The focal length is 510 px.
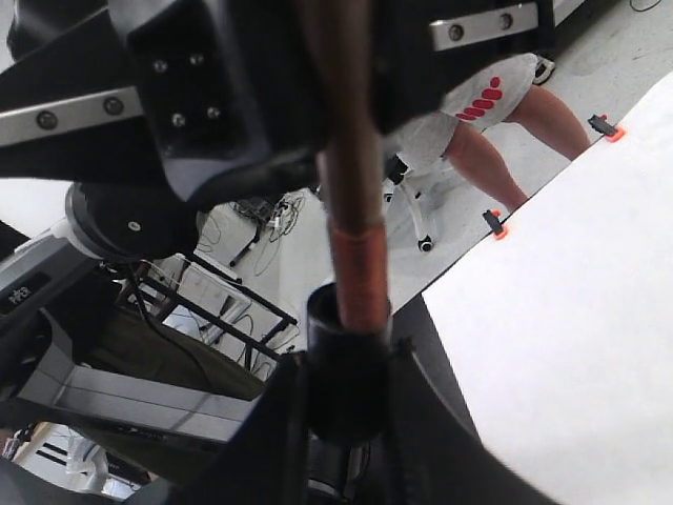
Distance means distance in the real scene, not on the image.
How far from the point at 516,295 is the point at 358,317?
20.37 inches

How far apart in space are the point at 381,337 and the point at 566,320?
1.510 feet

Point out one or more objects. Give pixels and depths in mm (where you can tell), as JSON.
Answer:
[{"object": "arm housing", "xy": [42, 285]}, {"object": "sleeve", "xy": [344, 363], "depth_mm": 100}]

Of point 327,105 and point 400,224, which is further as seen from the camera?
point 400,224

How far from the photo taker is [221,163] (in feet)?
0.30

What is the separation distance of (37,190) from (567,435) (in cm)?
324.7

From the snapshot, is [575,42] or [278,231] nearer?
[575,42]

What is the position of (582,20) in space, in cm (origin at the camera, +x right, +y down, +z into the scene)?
(108.2, -94.7, 236.1)

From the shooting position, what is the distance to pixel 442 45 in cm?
13.6

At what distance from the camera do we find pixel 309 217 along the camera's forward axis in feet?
12.05

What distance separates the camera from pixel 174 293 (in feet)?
7.91

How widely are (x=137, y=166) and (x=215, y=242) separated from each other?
404.8 cm

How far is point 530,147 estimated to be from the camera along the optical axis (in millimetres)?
2076

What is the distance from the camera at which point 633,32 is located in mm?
1999

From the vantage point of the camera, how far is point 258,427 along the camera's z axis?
8.6 cm

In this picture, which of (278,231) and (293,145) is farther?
(278,231)

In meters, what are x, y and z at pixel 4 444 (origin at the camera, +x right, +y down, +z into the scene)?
(-1.367, 0.867, 2.106)

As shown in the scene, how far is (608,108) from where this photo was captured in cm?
183.9
